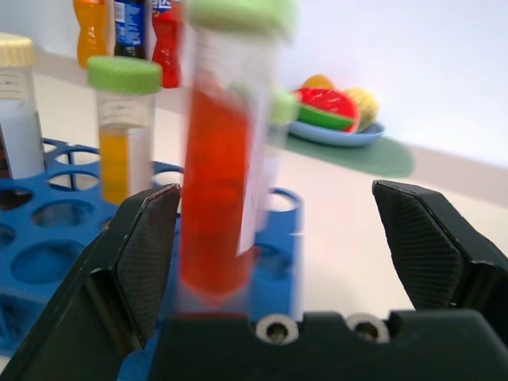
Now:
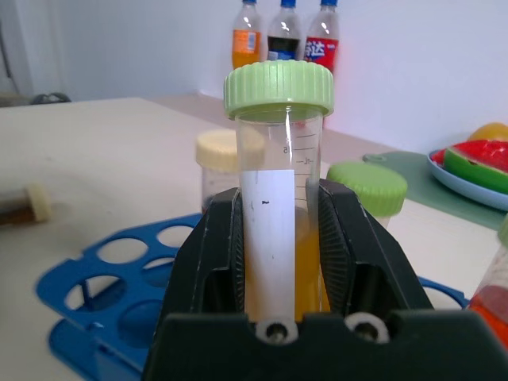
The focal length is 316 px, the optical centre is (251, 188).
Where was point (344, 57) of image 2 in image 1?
hidden
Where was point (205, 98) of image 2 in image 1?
[51, 56]
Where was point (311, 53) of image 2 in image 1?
[158, 6]
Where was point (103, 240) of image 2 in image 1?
out of view
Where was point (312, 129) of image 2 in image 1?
moved
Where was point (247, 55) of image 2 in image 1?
[91, 5]
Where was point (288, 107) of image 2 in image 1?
moved
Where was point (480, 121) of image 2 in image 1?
[308, 74]
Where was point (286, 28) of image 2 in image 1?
out of view
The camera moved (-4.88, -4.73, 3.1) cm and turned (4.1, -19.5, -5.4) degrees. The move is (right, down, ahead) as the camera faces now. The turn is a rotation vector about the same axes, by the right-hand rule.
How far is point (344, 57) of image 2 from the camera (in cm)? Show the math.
Same point in image 1: hidden, so can't triangulate
Depth ≈ 61.1 cm
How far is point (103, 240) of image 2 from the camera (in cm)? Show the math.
Same point in image 1: out of view, so can't triangulate
Depth ≈ 18.6 cm
